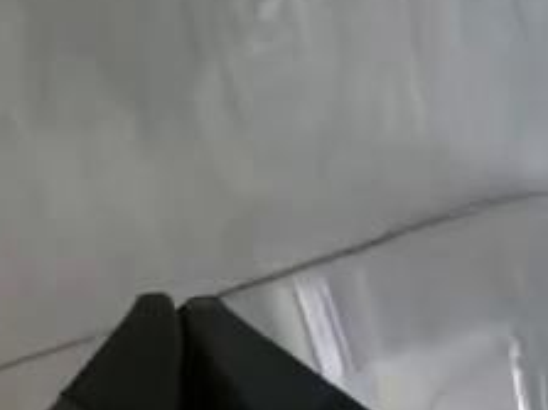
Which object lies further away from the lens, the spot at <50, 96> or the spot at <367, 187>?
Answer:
the spot at <367, 187>
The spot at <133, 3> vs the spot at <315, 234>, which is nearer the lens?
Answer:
the spot at <133, 3>
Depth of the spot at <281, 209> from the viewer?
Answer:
about 160 mm
